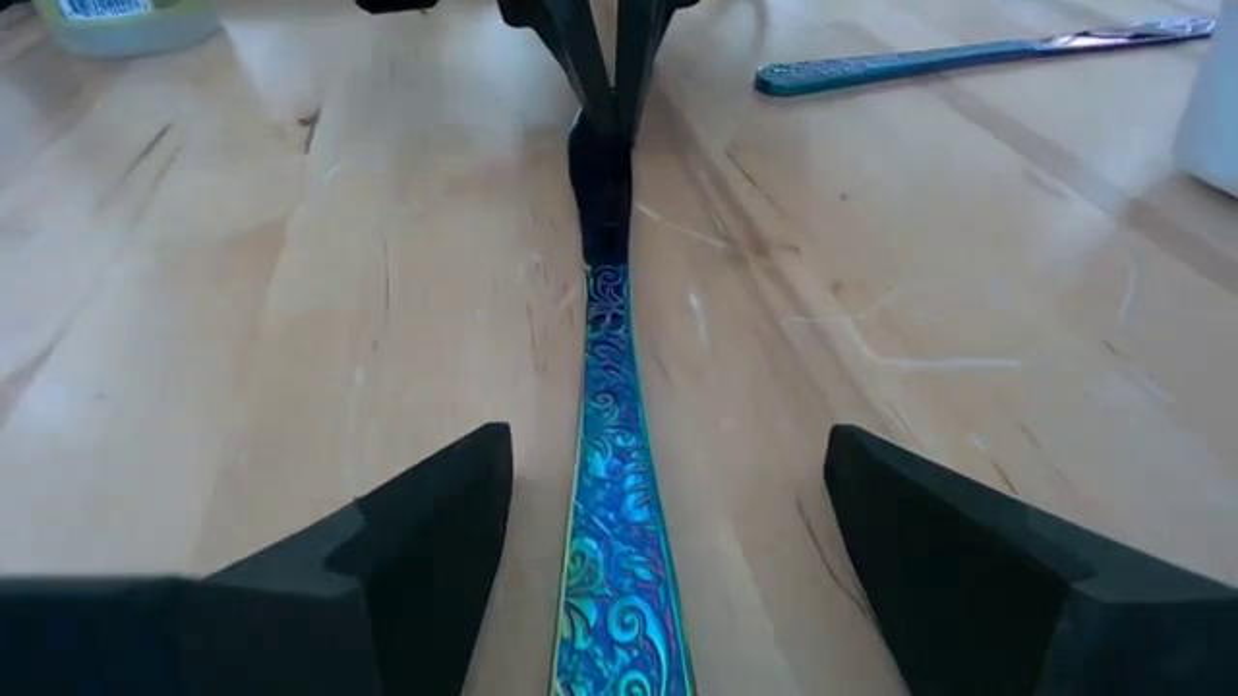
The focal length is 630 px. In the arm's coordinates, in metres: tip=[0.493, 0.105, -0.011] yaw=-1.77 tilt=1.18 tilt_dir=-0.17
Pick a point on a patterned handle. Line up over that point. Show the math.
Patterned handle: pixel (815, 76)
Where the gripper would land: (675, 470)
Offset right in the image ≈ 0.063 m
Offset up in the image ≈ 0.171 m
Image right, in the arm's axes = (cos(yaw), sin(yaw)) = (cos(-1.77), sin(-1.77)) = (-0.198, -0.980)
Image up, in the arm's axes = (-sin(yaw), cos(yaw)) = (0.980, -0.198)
Move = offset right × image right + offset up × image up = 0.063 × (-0.198, -0.980) + 0.171 × (0.980, -0.198) = (0.155, -0.096) m
New position = tip + move = (0.493, 0.105) + (0.155, -0.096) = (0.648, 0.009) m
Distance to move = √(0.155² + (-0.096)²) = 0.182 m
Lined up before the move (within 0.02 m)? 0.182 ≥ 0.02, so no
